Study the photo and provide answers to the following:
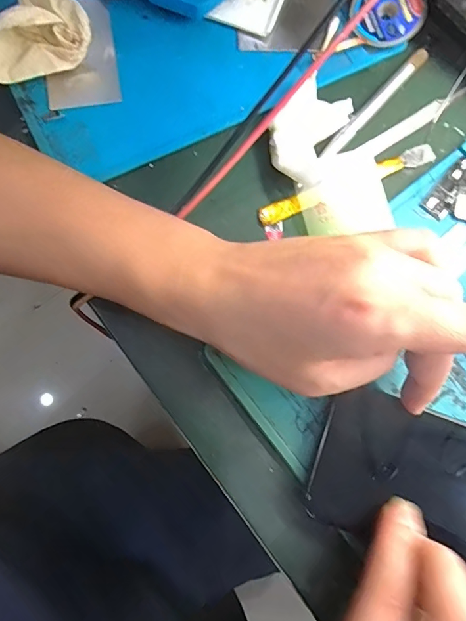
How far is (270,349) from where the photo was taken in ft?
0.604

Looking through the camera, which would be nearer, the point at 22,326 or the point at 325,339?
the point at 325,339

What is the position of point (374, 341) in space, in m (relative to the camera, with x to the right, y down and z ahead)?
(0.055, 0.012, 0.166)

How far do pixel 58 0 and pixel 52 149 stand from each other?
0.083 meters

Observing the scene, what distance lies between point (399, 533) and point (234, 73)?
281 mm

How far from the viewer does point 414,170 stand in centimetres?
27.0

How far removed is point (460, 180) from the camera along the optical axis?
267mm

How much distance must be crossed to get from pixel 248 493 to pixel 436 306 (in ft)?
0.454

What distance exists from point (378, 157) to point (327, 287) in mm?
140

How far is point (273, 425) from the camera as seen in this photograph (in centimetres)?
23.4

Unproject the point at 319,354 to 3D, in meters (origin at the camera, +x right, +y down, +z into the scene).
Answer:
(0.036, 0.018, 0.176)

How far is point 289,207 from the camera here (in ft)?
0.849

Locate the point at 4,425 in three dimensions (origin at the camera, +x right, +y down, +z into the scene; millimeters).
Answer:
(-539, 272, 973)

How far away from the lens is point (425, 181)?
0.267 m

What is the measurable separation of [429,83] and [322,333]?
218mm

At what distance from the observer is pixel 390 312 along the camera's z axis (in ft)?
0.536

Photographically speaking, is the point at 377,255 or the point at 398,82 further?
the point at 398,82

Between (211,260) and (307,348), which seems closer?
(307,348)

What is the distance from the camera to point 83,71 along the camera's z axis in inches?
10.33

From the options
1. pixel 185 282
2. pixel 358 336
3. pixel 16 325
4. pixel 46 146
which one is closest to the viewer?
pixel 358 336

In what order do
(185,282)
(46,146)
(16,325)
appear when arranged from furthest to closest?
(16,325), (46,146), (185,282)

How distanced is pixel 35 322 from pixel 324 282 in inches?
37.92

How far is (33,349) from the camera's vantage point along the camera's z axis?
99.7 cm
